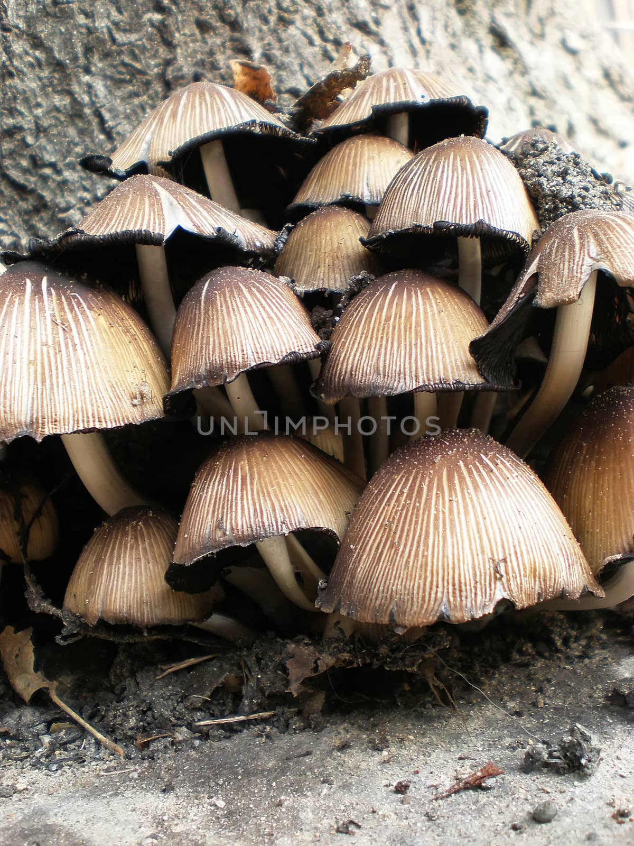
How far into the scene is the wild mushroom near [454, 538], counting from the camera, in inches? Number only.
4.9
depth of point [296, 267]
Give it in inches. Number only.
6.2
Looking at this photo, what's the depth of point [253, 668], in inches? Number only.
5.8
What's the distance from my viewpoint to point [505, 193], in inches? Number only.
5.6
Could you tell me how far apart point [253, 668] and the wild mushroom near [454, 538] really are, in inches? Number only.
1.7
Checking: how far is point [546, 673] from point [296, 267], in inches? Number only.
2.9
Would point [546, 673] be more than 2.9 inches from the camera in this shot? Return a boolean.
True
